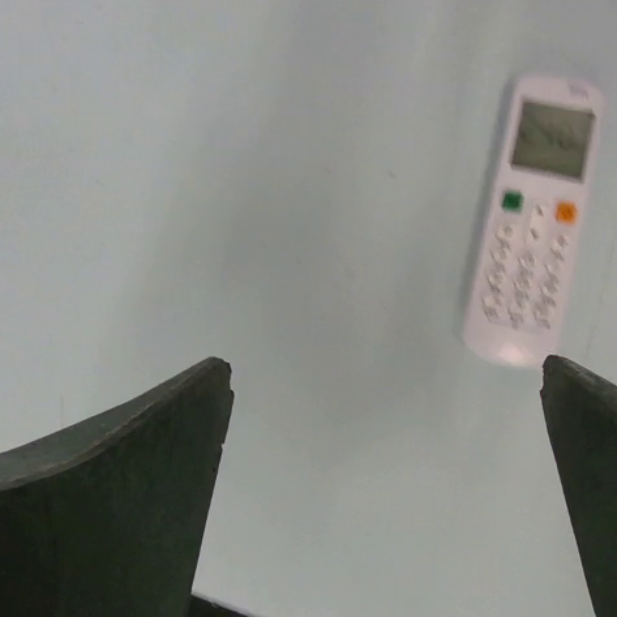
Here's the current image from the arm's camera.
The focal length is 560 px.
Prompt: How far should the jaws open to grab the remote? Use inches. Roughly is fine.
Response: 2 inches.

Prompt: Need to know how long the remote is before moving on.
A. 10 inches B. 6 inches
Response: B. 6 inches

